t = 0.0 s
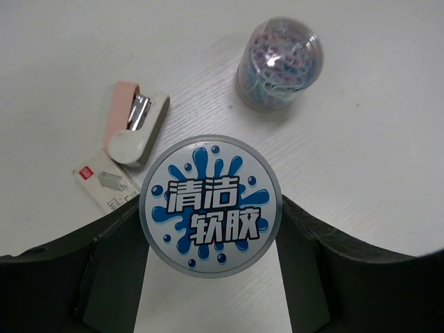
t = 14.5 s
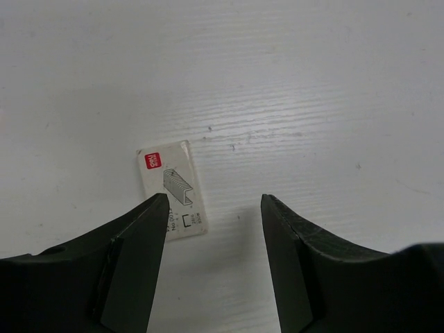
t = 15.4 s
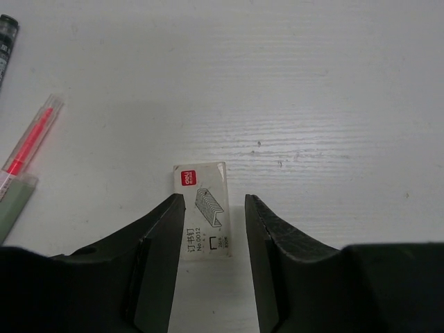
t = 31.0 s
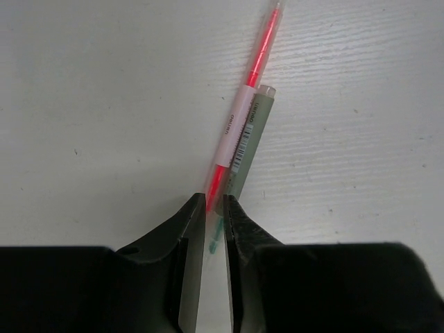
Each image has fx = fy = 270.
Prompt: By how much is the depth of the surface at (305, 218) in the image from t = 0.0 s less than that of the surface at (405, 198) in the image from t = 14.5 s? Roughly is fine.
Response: 0.08 m

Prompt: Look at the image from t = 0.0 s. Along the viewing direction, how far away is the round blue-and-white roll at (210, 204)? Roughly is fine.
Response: roughly 0.11 m

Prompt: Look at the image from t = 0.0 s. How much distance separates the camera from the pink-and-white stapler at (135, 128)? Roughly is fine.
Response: roughly 0.21 m

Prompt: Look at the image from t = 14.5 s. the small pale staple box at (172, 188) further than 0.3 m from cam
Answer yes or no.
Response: no

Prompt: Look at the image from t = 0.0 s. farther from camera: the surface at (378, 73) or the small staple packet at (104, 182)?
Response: the surface at (378, 73)

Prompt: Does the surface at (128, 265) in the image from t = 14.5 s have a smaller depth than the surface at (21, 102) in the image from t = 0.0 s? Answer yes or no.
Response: yes

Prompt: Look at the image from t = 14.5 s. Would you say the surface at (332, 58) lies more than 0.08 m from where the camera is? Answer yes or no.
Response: yes

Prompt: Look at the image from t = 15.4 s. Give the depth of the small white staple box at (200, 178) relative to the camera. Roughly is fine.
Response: roughly 0.16 m

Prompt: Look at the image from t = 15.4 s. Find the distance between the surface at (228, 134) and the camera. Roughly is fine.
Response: roughly 0.17 m

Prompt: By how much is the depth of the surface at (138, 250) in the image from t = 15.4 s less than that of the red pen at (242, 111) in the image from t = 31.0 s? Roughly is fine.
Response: 0.08 m

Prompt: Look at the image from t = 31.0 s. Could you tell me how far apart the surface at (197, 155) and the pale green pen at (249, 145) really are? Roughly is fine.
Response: roughly 0.03 m

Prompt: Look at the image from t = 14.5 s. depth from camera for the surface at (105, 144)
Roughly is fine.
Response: roughly 0.17 m

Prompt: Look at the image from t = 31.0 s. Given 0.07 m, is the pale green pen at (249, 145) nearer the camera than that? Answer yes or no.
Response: no

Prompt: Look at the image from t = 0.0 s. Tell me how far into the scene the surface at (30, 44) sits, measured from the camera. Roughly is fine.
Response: roughly 0.22 m

